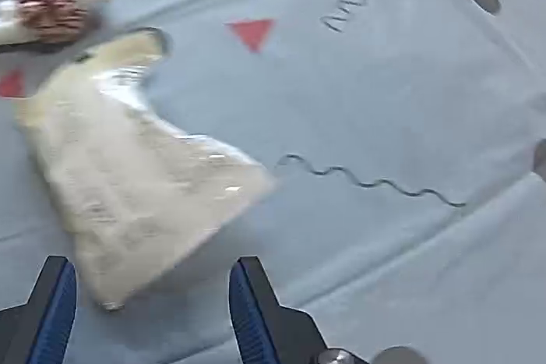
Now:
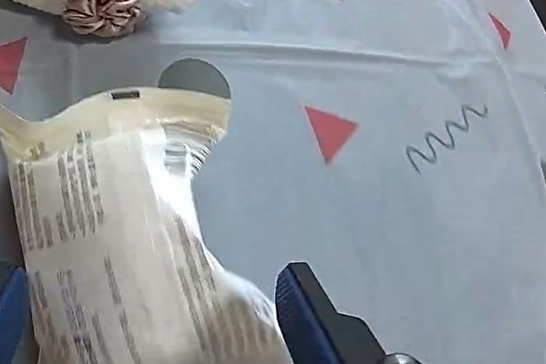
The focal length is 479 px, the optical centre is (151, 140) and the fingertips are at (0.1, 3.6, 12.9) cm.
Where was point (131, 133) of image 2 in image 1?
[90, 79]
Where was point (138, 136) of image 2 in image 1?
[95, 78]
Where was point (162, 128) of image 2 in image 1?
[112, 69]
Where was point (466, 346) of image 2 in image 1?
[430, 137]
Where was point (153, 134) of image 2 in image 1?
[105, 73]
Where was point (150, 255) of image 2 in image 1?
[125, 141]
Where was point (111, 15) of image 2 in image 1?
[64, 20]
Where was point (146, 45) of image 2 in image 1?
[102, 34]
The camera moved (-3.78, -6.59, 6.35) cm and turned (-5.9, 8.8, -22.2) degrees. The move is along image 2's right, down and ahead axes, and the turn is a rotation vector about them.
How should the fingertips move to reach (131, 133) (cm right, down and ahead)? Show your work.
In image 1: (90, 79)
Lens distortion: small
Without the rotation = (90, 79) rotated by (5.9, -8.8, 22.2) degrees = (52, -7)
Disparity in y = -7 - 133 = -140 px
Pixels from centre = -7 - 140 = -147 px
Depth = (focal length * move down - pixels from centre * move ahead) / disparity = (479 * (-6.59) - (-147) * 6.35) / (-140) = (-3156.61 - (-933.45)) / (-140) = -2223.16 / (-140) = 15.9 cm
Right of the camera = (x - centre x) * depth / focal length = (131 - 151) * 15.9 / 479 = -0.7 cm
Down from the camera = (y - centre y) * depth / focal length = (133 - 140) * 15.9 / 479 = -0.2 cm
Offset = (right, down, depth) - fingertips = (-0.7, -0.2, 15.9) - (0.1, 3.6, 12.9) = (-0.8, -3.8, 3.0) cm
Between the fingers? no
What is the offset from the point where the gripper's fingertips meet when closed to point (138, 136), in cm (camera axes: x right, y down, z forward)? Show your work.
In image 1: (95, 78)
Lens distortion: small
Without the rotation = (95, 78) rotated by (5.9, -8.8, 22.2) degrees = (57, -6)
Disparity in y = -6 - 136 = -142 px
Pixels from centre = -6 - 140 = -146 px
Depth = (focal length * move down - pixels from centre * move ahead) / disparity = (479 * (-6.59) - (-146) * 6.35) / (-142) = (-3156.61 - (-927.1)) / (-142) = -2229.51 / (-142) = 15.7 cm
Right of the camera = (x - centre x) * depth / focal length = (138 - 151) * 15.7 / 479 = -0.4 cm
Down from the camera = (y - centre y) * depth / focal length = (136 - 140) * 15.7 / 479 = -0.1 cm
Offset = (right, down, depth) - fingertips = (-0.4, -0.1, 15.7) - (0.1, 3.6, 12.9) = (-0.5, -3.7, 2.8) cm
Between the fingers? no
